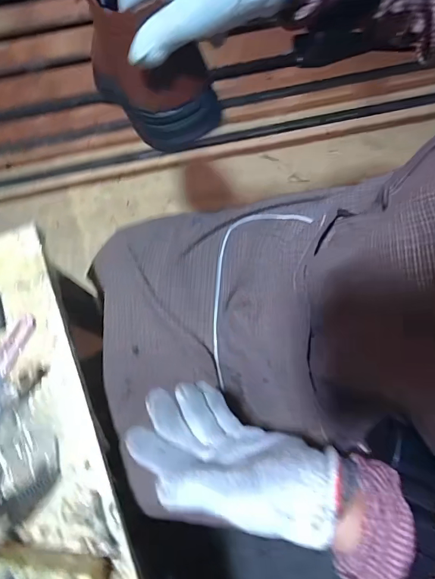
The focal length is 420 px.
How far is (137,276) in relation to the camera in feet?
1.80

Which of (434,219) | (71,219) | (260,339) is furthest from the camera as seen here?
(71,219)

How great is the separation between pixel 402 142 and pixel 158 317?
0.92 m

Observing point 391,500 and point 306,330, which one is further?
point 306,330

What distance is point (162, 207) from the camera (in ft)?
3.56

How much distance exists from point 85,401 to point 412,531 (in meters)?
0.32

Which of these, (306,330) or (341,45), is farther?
(306,330)

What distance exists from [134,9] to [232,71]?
12.5 cm

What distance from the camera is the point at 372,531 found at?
0.997 ft

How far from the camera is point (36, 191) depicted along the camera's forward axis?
1.04 m

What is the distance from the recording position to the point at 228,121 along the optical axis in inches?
44.78

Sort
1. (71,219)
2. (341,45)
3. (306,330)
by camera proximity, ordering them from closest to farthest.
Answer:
(341,45)
(306,330)
(71,219)

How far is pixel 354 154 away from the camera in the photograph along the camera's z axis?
1.14 m

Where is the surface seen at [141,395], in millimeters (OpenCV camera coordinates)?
(-93, 127, 526)

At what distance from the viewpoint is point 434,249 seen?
279 millimetres

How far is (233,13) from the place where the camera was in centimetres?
29.0

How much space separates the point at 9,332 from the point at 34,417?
100 mm

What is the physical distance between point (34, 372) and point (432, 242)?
0.40m

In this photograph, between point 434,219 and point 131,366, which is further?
point 131,366

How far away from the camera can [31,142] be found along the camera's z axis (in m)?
1.00

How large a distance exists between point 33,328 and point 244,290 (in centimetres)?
25.2

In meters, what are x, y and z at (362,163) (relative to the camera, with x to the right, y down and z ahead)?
(0.390, -0.345, 1.139)

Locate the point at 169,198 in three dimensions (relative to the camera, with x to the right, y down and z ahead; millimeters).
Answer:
(-128, -242, 1086)
